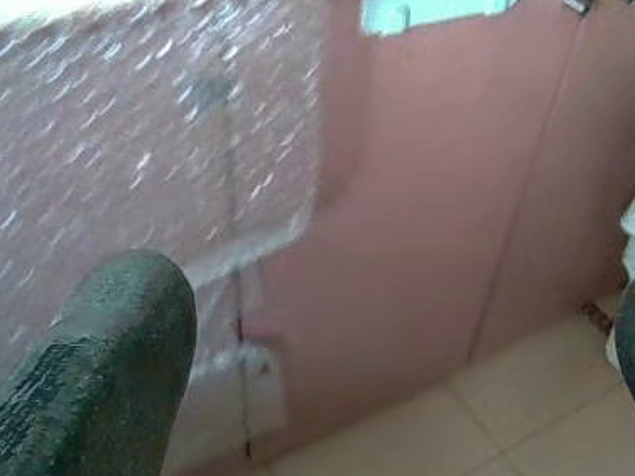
Measured from the camera, the spot at column 152, row 419 is 8.4 centimetres away.
From the viewpoint of this photo, the spot at column 612, row 184 is 88.1 centimetres away.
The spot at column 32, row 417 has a depth from the camera of 6.4 centimetres.
Seen from the camera, the spot at column 446, row 135 lies at a depth of 64.6 centimetres.
The camera's distance to the spot at column 473, row 304 comes out to 91.4 centimetres.
The depth at the spot at column 499, row 326 is 100.2 centimetres.
The Euclidean distance from the spot at column 573, row 37 to the spot at column 32, row 417 measures 67.1 centimetres.
From where the picture was taken, the spot at column 573, row 37 is about 64.1 centimetres away.
